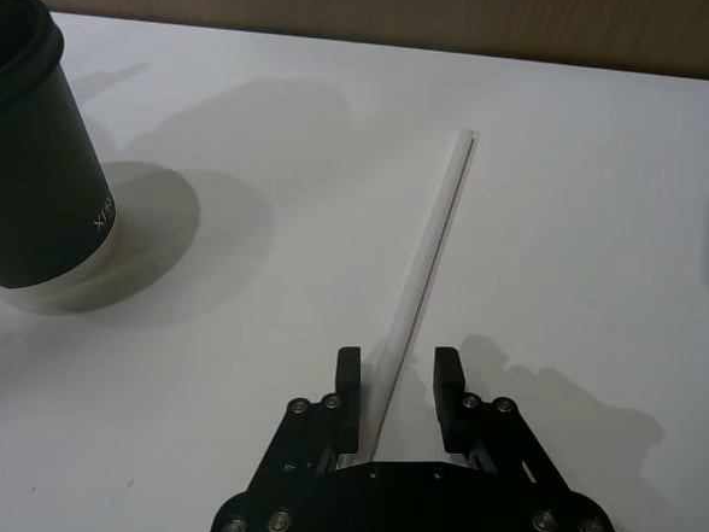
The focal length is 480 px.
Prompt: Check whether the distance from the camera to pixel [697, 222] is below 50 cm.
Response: yes

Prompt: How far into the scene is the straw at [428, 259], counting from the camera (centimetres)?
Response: 21.7 cm

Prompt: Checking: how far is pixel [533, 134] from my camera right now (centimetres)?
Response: 27.0 cm

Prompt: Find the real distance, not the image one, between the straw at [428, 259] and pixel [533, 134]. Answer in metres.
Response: 0.114 m

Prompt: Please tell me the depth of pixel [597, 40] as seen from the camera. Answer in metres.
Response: 0.295 m

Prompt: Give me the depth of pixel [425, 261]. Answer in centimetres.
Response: 21.7 cm

